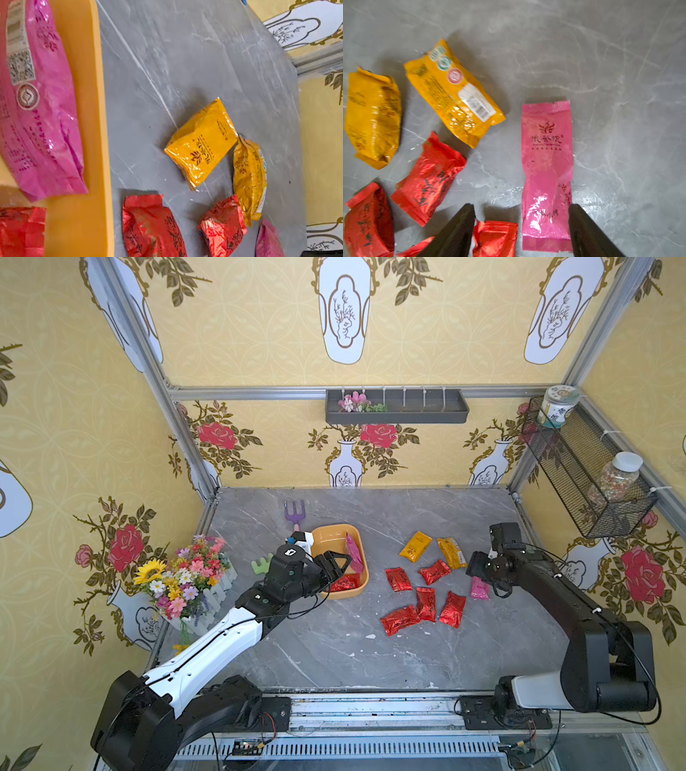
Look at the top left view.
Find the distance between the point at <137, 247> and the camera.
0.316 m.
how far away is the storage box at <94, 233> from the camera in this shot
0.239 m.
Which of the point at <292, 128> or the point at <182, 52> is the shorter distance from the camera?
The point at <182, 52>.
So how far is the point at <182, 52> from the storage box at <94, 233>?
0.285 m.
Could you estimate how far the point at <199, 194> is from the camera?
0.428 m.
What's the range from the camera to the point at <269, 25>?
0.762 m.
